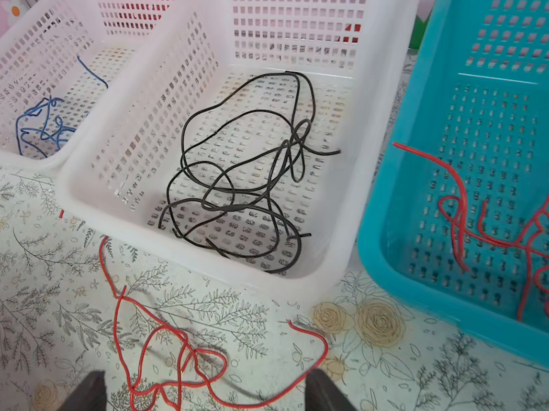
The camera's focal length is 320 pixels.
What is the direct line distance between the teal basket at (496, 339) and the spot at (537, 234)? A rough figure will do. 0.18 metres
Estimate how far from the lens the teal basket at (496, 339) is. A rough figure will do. 0.20 metres
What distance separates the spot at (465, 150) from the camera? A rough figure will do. 0.39 metres
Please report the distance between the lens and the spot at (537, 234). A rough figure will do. 0.33 metres
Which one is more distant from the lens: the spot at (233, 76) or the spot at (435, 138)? the spot at (233, 76)
